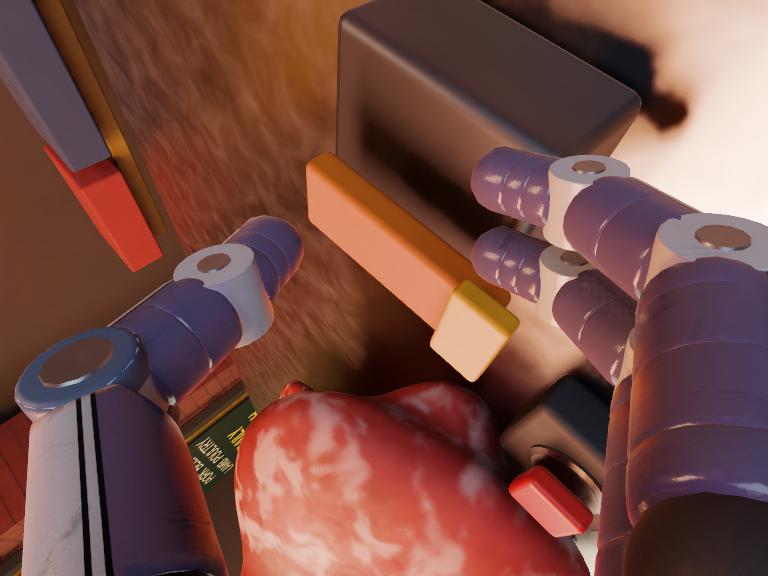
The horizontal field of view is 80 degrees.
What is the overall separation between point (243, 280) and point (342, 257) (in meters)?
0.453

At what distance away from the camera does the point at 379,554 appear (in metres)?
0.411

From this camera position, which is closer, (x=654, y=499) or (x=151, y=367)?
(x=654, y=499)

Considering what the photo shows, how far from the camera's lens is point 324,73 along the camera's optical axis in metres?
0.373

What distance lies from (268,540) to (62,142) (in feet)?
4.152

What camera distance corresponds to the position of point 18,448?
2498 millimetres

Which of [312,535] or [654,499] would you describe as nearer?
[654,499]

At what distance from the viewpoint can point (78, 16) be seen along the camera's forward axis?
5.453ft

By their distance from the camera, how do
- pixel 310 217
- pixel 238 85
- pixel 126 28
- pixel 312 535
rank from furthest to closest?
pixel 126 28, pixel 238 85, pixel 312 535, pixel 310 217

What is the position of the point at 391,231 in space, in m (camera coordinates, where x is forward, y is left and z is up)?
(0.211, -0.003, 0.026)

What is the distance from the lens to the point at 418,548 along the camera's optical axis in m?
0.397

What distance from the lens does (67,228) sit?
2.193 meters

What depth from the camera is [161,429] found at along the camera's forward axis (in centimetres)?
7.1

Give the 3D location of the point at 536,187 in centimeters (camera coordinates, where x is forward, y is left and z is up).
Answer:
(10.3, -3.4, 2.2)

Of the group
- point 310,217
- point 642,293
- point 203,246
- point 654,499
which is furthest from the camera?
point 203,246

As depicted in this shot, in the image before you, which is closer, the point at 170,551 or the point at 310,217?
the point at 170,551

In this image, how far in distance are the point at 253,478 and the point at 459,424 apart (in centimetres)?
21.4

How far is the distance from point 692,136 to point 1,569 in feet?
11.238

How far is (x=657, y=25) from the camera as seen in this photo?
19.2 cm

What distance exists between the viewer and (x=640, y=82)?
209 millimetres

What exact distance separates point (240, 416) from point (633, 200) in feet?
11.040

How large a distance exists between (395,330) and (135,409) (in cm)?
49.4

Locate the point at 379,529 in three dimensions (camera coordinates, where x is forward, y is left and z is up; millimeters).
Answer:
(404, 4, -213)
